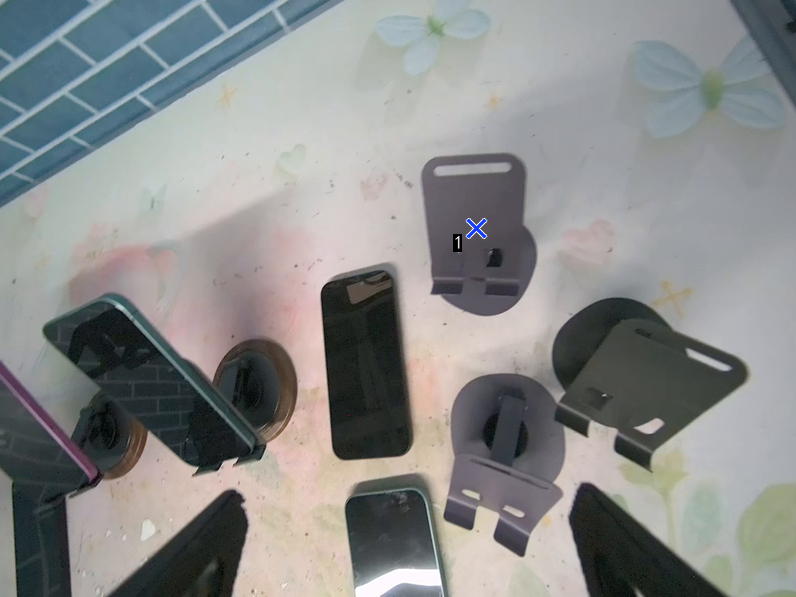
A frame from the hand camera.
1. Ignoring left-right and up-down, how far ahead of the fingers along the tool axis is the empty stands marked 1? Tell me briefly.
14.8 cm from the fingertips.
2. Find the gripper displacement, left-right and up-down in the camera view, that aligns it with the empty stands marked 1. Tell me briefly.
About 4.9 cm right and 3.6 cm up.
